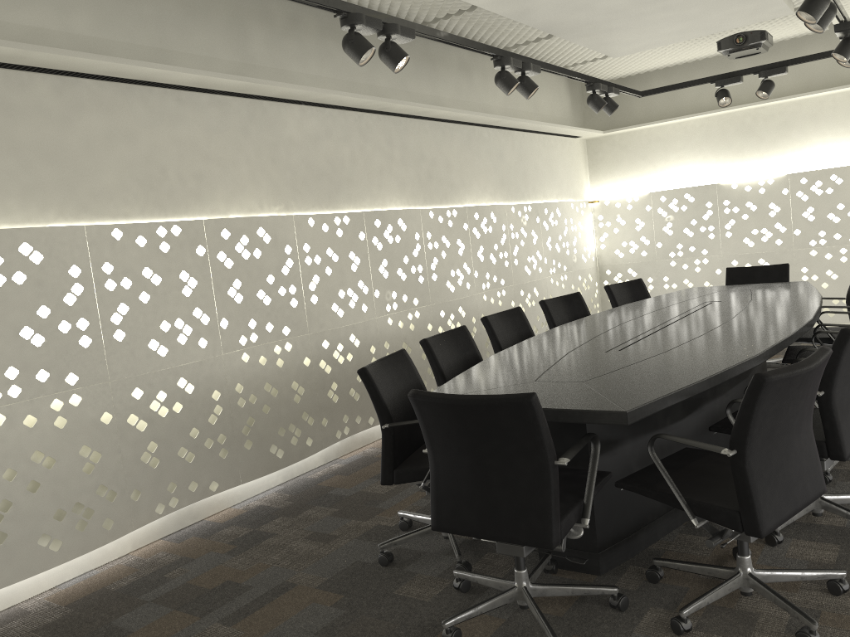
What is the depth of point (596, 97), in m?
4.688
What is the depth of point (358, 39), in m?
2.757
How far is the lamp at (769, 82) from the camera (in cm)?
494.7
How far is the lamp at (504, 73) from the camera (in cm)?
377.5
